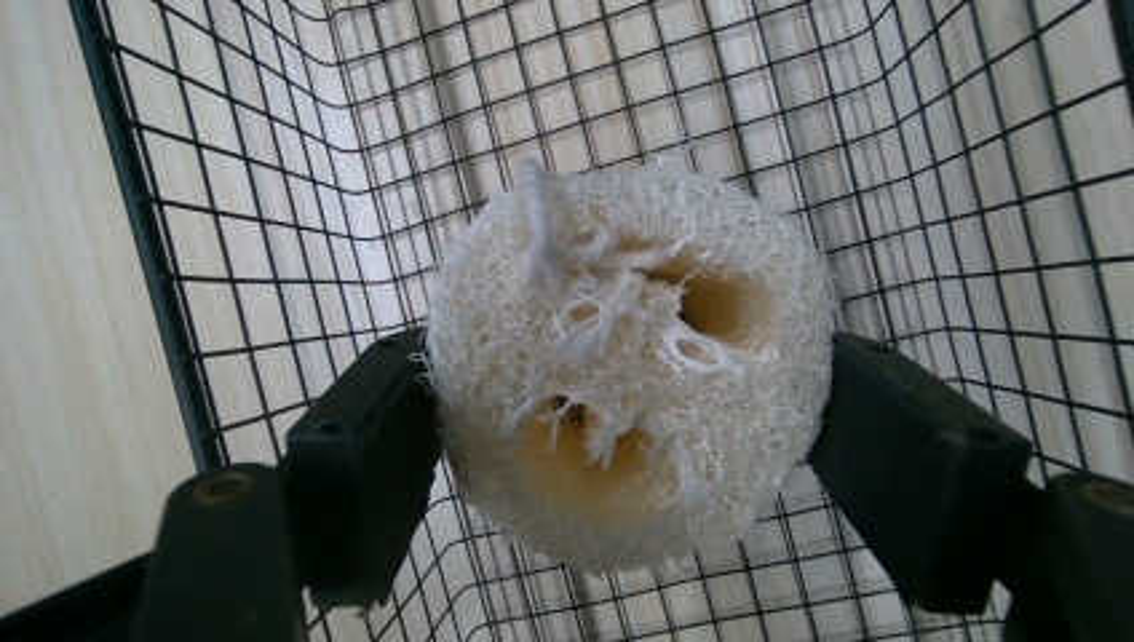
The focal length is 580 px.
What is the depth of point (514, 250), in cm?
6.4
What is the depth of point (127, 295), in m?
0.18
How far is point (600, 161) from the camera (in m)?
0.16
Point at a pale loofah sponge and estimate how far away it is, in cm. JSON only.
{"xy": [632, 319], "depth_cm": 6.7}
